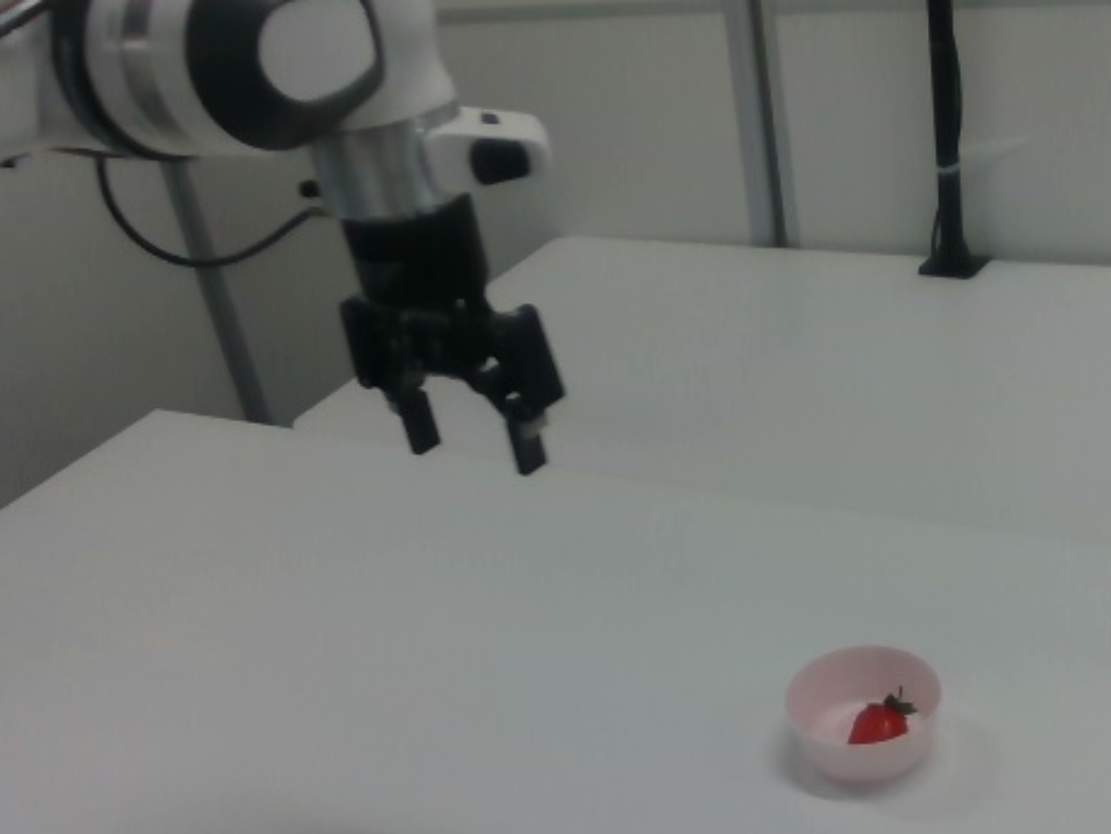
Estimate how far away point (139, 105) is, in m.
0.708
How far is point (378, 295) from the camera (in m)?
0.840
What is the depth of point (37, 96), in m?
0.728
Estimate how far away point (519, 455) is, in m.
0.887
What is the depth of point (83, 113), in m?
0.733
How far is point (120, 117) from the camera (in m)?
0.723
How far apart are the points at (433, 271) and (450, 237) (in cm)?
2.1
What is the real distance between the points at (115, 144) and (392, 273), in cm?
15.3
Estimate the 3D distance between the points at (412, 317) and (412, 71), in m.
0.149
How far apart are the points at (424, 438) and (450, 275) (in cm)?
14.3
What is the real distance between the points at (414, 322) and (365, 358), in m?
0.061
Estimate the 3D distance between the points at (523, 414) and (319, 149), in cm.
18.4
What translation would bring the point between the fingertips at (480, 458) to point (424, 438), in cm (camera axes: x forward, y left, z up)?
1.7, 3.9, 1.4
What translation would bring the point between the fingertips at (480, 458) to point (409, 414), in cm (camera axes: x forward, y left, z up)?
0.4, 4.5, 2.8
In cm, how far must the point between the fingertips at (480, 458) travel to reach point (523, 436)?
5.8
